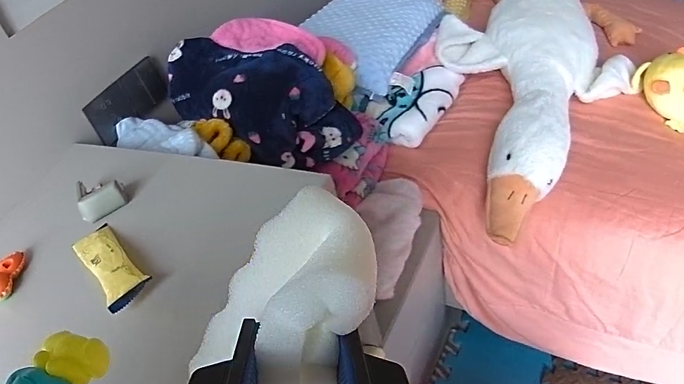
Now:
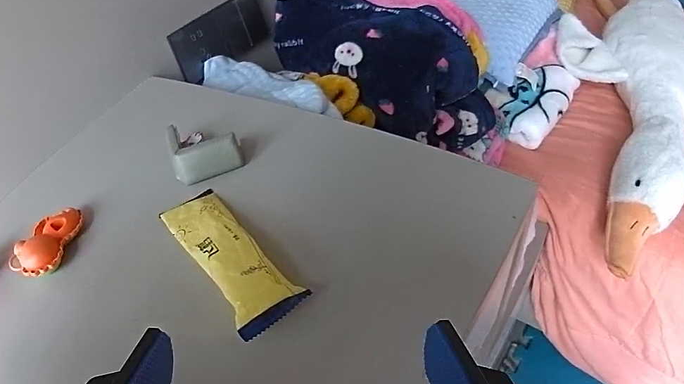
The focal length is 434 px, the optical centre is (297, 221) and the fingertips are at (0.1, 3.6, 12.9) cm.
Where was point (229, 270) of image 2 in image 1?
[106, 271]
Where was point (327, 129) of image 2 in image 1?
[186, 166]
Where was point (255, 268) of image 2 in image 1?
[119, 267]
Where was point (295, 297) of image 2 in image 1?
[144, 282]
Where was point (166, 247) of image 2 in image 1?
[77, 267]
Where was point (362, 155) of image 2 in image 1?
[203, 180]
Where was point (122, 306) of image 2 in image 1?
[49, 312]
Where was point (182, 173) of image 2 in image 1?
[87, 215]
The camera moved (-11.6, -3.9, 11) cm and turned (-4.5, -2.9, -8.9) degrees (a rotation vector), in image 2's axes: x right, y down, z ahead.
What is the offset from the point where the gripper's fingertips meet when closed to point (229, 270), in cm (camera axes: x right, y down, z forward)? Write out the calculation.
Match in image 1: (106, 271)
Lens distortion: too large to triangulate
Estimated depth: about 25.9 cm
Right of the camera = (x - centre x) * depth / focal length = (229 - 297) * 25.9 / 434 = -4.1 cm
Down from the camera = (y - centre y) * depth / focal length = (270 - 221) * 25.9 / 434 = 2.9 cm
Offset = (right, down, depth) - fingertips = (-4.1, 2.9, 25.9) - (0.1, 3.6, 12.9) = (-4.2, -0.7, 13.0) cm
Would the fingertips close on that exact spot? no
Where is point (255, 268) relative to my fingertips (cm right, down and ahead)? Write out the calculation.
Match in image 1: (119, 267)
Lens distortion: too large to triangulate
Estimated depth: about 25.6 cm
Right of the camera = (x - centre x) * depth / focal length = (255 - 297) * 25.6 / 434 = -2.5 cm
Down from the camera = (y - centre y) * depth / focal length = (268 - 221) * 25.6 / 434 = 2.8 cm
Offset = (right, down, depth) - fingertips = (-2.5, 2.8, 25.6) - (0.1, 3.6, 12.9) = (-2.6, -0.8, 12.7) cm
Would the fingertips close on that exact spot? no
